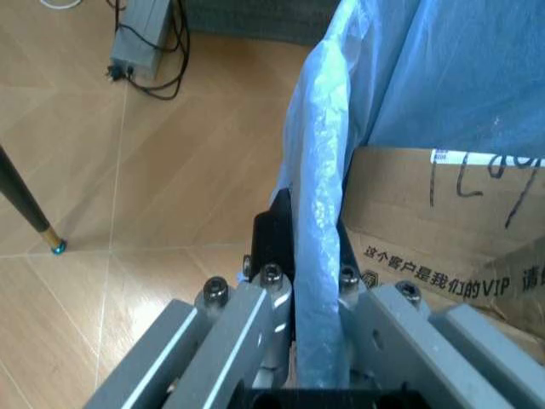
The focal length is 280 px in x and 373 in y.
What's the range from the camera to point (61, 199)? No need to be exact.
Around 76 centimeters.
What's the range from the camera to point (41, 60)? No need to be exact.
Around 87 centimeters.
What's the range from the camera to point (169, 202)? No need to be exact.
Around 81 centimeters.
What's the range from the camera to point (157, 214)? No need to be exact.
Around 79 centimeters.
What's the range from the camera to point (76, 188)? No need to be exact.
Around 77 centimeters.
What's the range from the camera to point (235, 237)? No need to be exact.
Around 81 centimeters.
